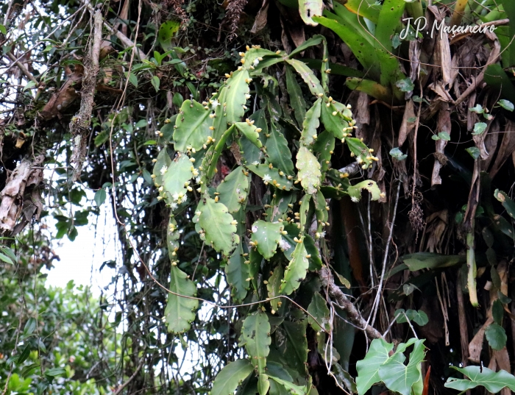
Is the breadth of the branch seen at (346, 303) smaller than 0.011 m?
no

Planning a pinch grasp: is the flat green cactus segment seen at (180, 304) narrower than the 0.1 m finger gap?
yes

